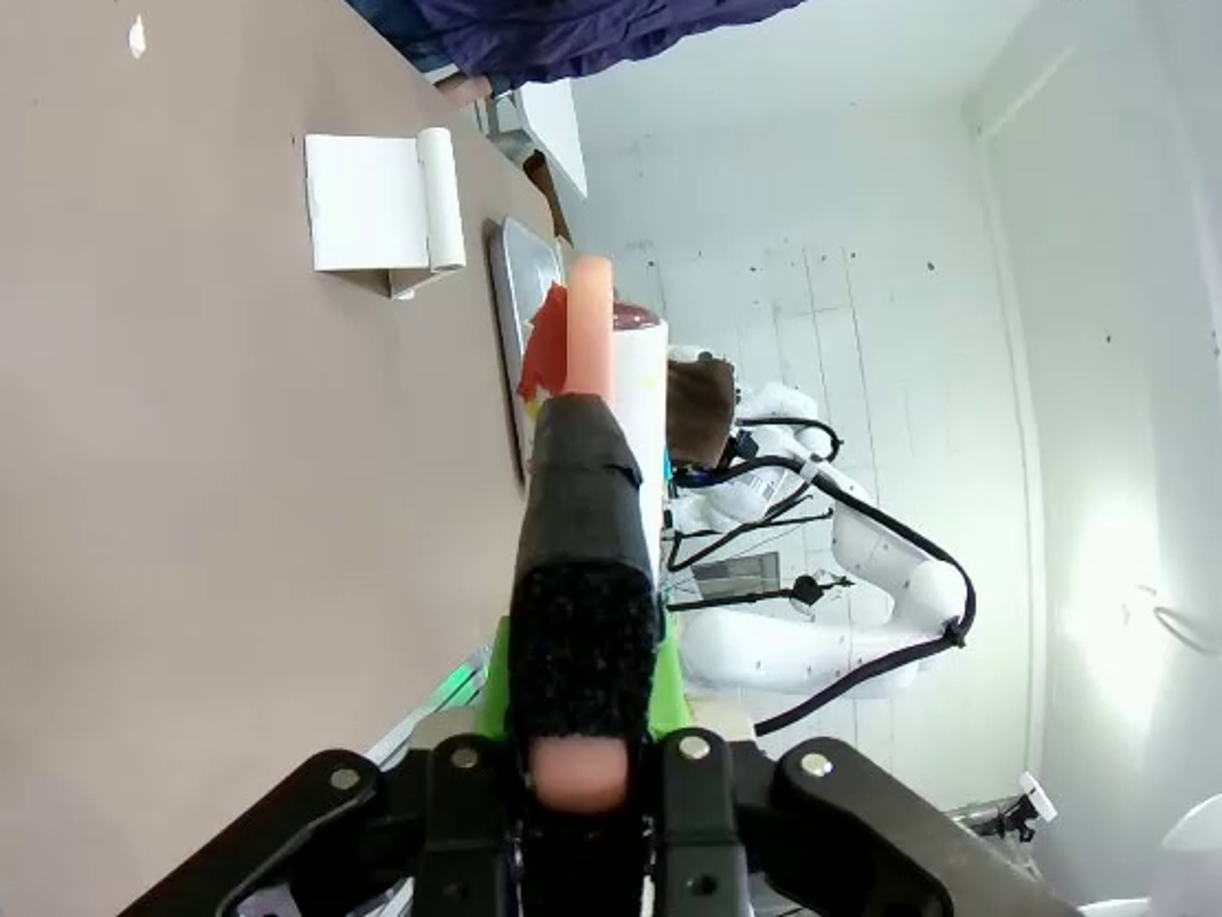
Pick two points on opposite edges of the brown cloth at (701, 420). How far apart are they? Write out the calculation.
Physical size: about 15.6 cm
Opposite edges: (701, 359), (701, 465)
Size in pixels = 465 - 359 = 106 px
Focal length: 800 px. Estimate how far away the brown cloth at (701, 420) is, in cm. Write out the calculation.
Depth = focal length * physical size / size in pixels = 800 * 15.6 / 106 = 117.7 cm
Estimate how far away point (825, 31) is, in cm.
316.2
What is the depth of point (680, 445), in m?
1.116
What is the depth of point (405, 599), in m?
0.612
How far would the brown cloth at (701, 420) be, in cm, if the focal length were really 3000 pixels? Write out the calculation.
Depth = focal length * physical size / size in pixels = 3000 * 15.6 / 106 = 441.5 cm
